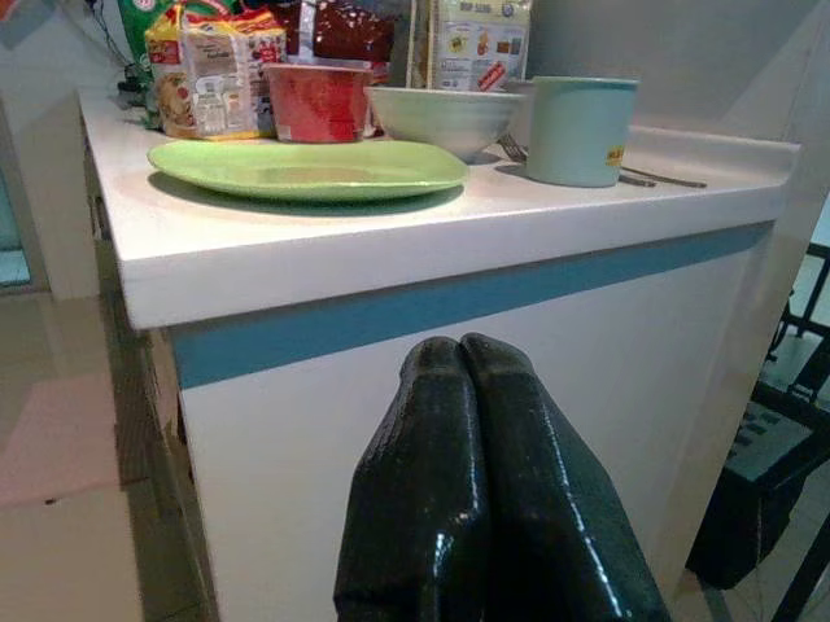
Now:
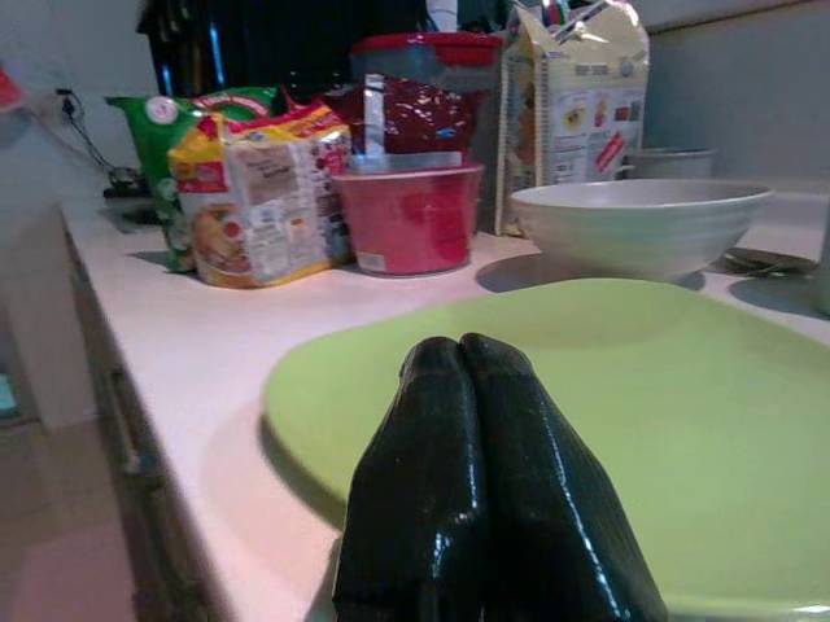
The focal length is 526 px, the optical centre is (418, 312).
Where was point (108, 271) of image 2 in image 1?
[100, 125]
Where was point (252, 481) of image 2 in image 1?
[136, 183]
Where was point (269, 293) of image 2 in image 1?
[205, 142]
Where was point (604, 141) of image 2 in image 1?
[487, 68]
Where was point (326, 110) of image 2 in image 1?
[268, 16]
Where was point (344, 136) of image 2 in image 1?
[279, 37]
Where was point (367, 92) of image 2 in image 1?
[303, 5]
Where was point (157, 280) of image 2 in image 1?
[136, 133]
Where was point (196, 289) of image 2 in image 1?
[159, 138]
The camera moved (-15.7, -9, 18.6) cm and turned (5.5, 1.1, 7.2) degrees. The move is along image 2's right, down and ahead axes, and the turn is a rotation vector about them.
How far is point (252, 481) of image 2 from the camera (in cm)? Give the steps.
In image 1: (136, 183)
Lens distortion: small
Corrected for the turn = (136, 183) rotated by (-5.5, -1.1, -7.2) degrees = (117, 271)
Shift in y = 271 - 481 = -210 px
Pixels from centre = 271 - 312 = -41 px
Depth = (focal length * move down - pixels from centre * move ahead) / shift = (526 * (-9) - (-41) * 18.6) / (-210) = (-4734 - (-762.6)) / (-210) = -3971.4 / (-210) = 18.9 cm
